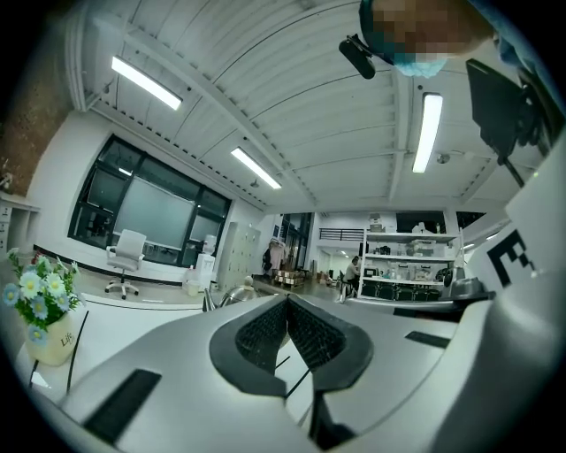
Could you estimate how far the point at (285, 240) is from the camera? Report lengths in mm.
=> 5676 millimetres or so.
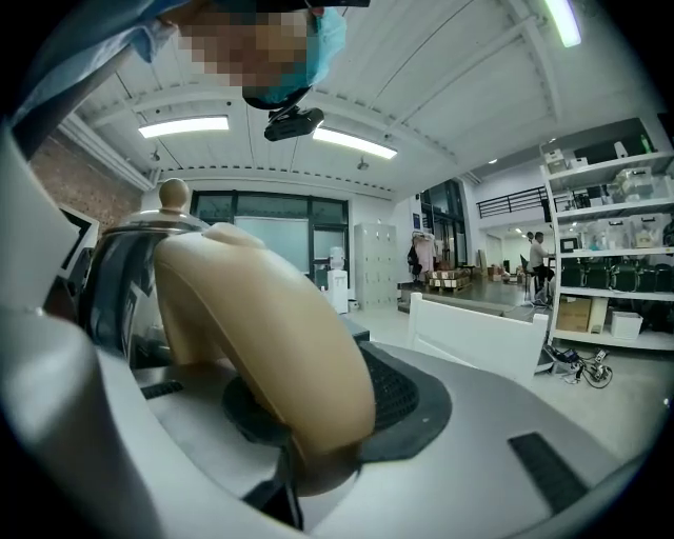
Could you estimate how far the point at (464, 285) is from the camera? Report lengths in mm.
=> 3138 millimetres or so.
